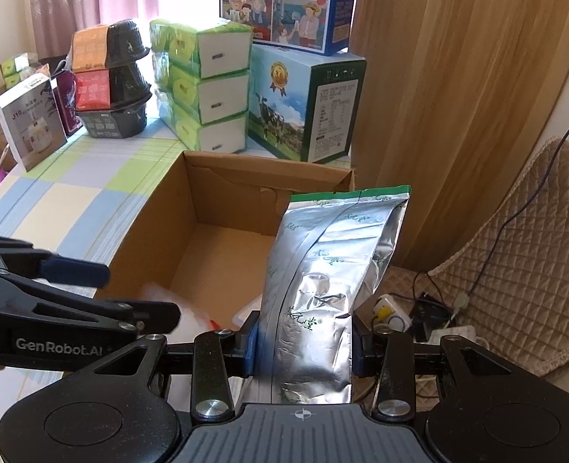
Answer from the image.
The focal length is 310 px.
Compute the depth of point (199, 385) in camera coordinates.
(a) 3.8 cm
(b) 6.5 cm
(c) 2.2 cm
(b) 6.5 cm

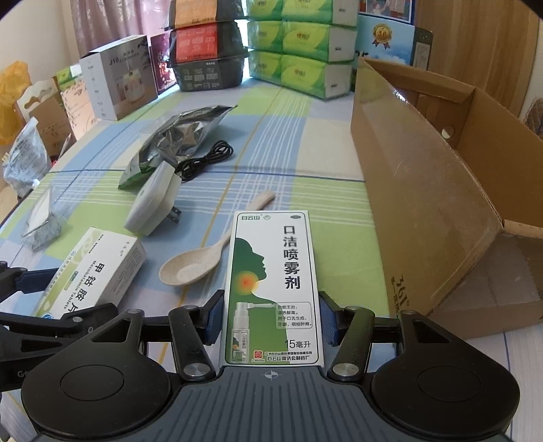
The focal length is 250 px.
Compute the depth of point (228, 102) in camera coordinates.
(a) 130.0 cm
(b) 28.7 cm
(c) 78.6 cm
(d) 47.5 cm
(d) 47.5 cm

